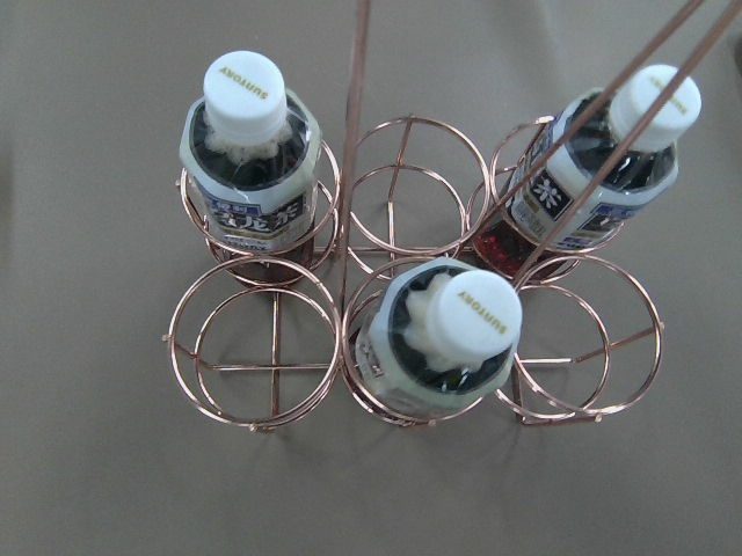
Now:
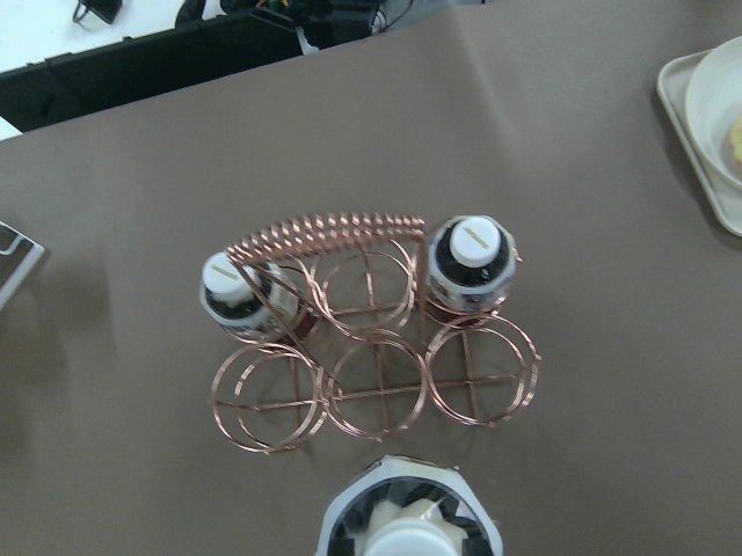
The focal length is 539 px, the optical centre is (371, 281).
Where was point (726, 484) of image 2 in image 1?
out of view
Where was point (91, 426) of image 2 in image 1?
out of view
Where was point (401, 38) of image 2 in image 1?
out of view
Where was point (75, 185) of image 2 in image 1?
out of view
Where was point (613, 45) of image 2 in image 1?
out of view
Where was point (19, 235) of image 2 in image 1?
out of view
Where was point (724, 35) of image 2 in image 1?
out of view
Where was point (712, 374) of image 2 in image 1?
out of view
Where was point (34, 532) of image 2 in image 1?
out of view
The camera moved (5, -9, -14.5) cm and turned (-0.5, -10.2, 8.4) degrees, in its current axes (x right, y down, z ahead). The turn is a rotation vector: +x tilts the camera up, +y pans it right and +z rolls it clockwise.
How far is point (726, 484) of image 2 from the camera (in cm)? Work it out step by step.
Match in image 1: out of view, so can't triangulate
Depth ≈ 47.6 cm
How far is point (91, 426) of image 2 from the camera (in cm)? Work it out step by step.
Match in image 1: out of view, so can't triangulate
Depth ≈ 56.9 cm
